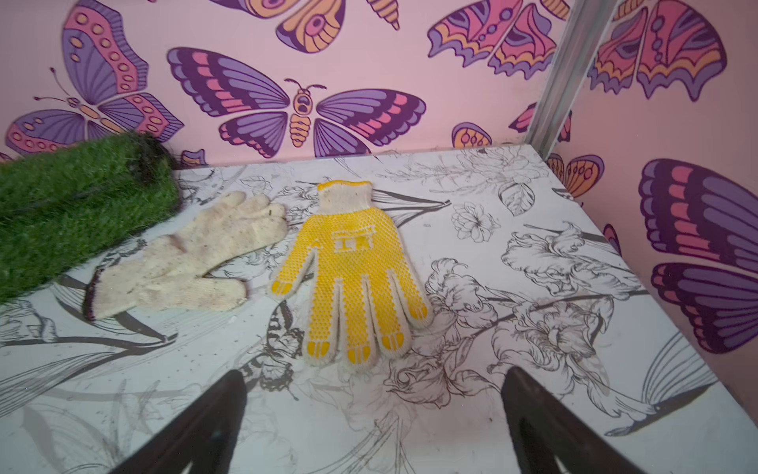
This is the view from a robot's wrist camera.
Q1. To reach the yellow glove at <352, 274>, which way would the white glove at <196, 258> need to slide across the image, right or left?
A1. right

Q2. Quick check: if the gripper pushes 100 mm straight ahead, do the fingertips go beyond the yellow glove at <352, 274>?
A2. No

